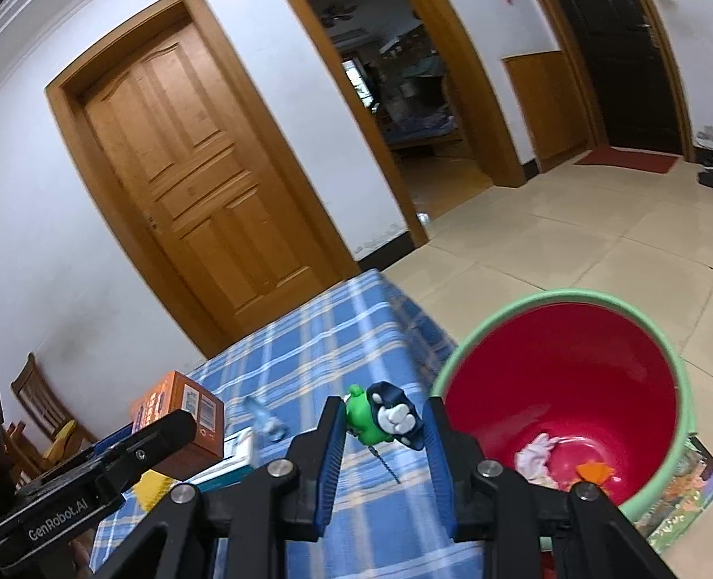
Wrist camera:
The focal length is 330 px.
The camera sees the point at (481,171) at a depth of 8.7 ft.
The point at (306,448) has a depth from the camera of 0.3 ft.
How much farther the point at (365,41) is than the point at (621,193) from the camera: 8.0 ft.
